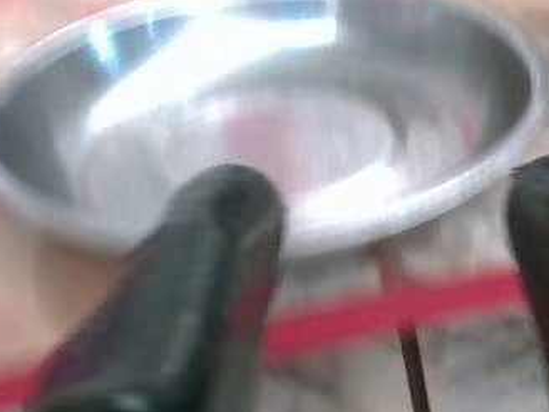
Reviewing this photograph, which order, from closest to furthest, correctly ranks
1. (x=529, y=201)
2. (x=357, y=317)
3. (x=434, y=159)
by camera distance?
(x=529, y=201), (x=357, y=317), (x=434, y=159)

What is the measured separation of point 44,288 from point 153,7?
13.8 cm

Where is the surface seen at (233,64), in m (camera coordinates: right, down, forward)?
(-0.016, -0.056, 0.278)

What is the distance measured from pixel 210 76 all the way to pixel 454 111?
96 millimetres

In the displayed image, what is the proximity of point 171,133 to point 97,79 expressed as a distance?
3.8 centimetres

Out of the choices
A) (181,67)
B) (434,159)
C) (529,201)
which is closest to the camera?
(529,201)

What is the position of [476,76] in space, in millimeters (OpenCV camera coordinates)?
(75, -48, 247)

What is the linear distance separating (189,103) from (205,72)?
0.019 metres

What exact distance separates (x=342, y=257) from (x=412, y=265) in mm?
20

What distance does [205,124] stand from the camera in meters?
0.248

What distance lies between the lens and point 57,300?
0.593 ft

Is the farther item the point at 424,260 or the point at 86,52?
the point at 86,52

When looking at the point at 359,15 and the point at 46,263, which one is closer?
the point at 46,263

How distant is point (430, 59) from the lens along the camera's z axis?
262mm

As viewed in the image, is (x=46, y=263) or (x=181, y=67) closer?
(x=46, y=263)

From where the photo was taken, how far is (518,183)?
0.092 m

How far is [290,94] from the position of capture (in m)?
0.259

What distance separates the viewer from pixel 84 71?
258 mm

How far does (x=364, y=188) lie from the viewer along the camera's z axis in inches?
8.27

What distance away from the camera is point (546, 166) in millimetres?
88

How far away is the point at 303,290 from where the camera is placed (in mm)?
176

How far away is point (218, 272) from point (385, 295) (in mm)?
105

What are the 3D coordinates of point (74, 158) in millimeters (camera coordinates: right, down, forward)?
(-65, -15, 236)
